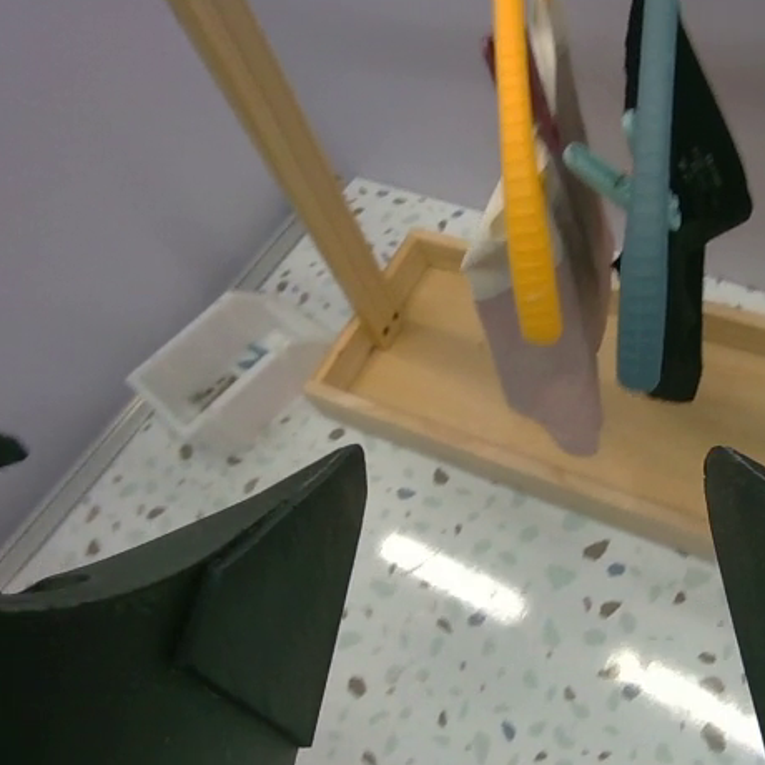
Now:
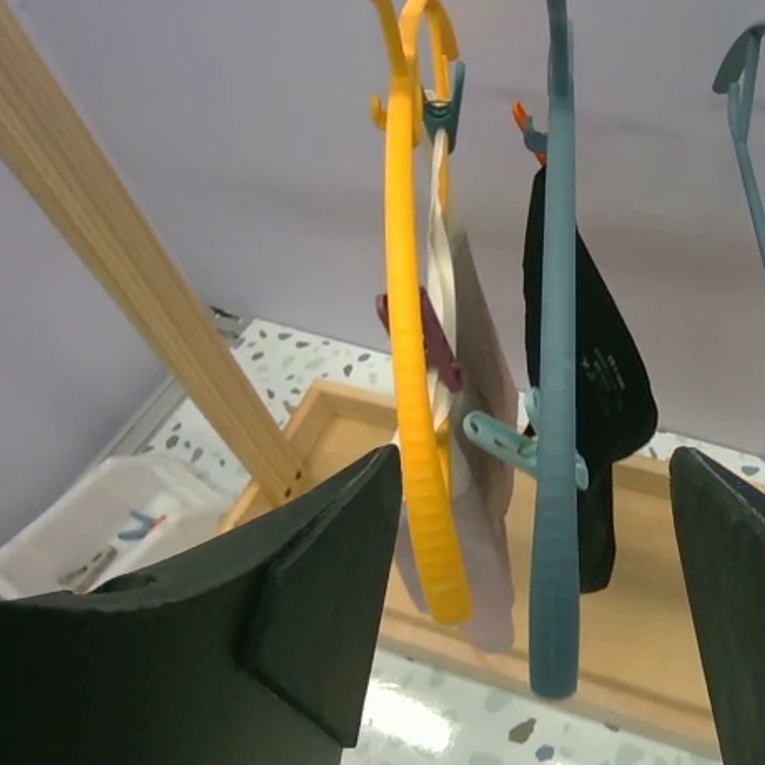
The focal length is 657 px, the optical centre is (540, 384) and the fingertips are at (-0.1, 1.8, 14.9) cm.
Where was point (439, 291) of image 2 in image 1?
[541, 60]
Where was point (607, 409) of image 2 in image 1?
[701, 208]
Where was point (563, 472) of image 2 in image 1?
[655, 201]
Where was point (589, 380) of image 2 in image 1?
[685, 181]
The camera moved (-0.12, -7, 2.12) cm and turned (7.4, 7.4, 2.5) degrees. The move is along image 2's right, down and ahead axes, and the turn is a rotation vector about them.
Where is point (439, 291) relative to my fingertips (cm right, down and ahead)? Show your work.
Same point in image 1: (541, 60)
Lens distortion: small
Without the rotation = (541, 60) rotated by (-7.4, -7.4, -2.5) degrees = (446, 159)
Shift in y = 159 − 291 = -132 px
Pixels from centre = 159 − 384 = -225 px
Depth = (focal length × move down − pixels from centre × move ahead) / shift = (657 × (-7) − (-225) × 2.12) / (-132) = (-4599 − (-477)) / (-132) = -4122 / (-132) = 31.2 cm
Right of the camera = (x − centre x) × depth / focal length = (439 − 540) × 31.2 / 657 = -4.8 cm
Down from the camera = (y − centre y) × depth / focal length = (291 − 384) × 31.2 / 657 = -4.4 cm
Offset = (right, down, depth) − fingertips = (-4.8, -4.4, 31.2) − (-0.1, 1.8, 14.9) = (-4.7, -6.2, 16.3) cm
Would closing now pinch that exact spot? no
